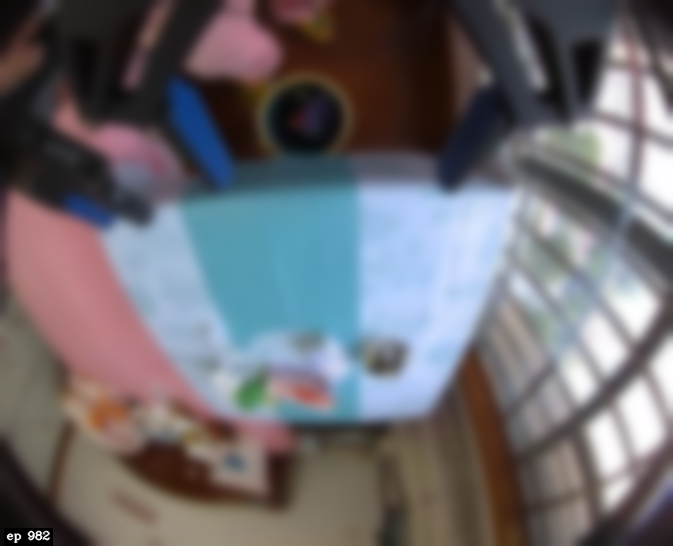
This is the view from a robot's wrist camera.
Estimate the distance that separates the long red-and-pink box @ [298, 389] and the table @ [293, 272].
24.1 cm
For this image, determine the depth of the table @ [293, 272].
34.8 cm
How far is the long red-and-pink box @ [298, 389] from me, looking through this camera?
43.8 cm
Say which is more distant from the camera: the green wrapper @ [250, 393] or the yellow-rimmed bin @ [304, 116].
The yellow-rimmed bin
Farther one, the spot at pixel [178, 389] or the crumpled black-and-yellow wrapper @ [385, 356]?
The spot at pixel [178, 389]
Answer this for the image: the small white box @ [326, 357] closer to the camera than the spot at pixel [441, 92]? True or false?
True
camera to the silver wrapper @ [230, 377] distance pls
42.0 cm
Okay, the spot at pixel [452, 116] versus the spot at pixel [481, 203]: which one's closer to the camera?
The spot at pixel [481, 203]
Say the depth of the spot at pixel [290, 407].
59.2 cm
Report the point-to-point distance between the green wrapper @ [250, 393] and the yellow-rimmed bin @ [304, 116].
74.9 cm
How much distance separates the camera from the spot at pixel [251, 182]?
30.0 cm
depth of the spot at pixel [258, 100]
73.9 cm
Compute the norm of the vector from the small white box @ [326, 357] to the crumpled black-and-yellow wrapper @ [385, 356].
9.6 cm
